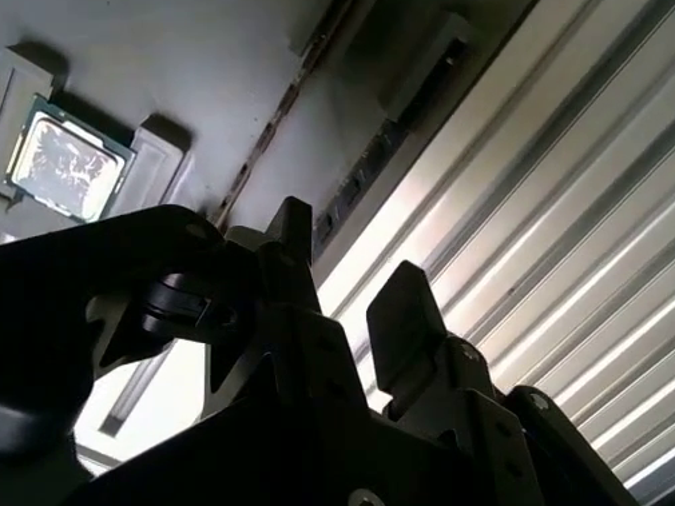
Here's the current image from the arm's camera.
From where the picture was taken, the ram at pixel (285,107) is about 18.8 cm away.
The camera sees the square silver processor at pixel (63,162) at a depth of 18.3 cm.
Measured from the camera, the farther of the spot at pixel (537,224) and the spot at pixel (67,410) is the spot at pixel (537,224).
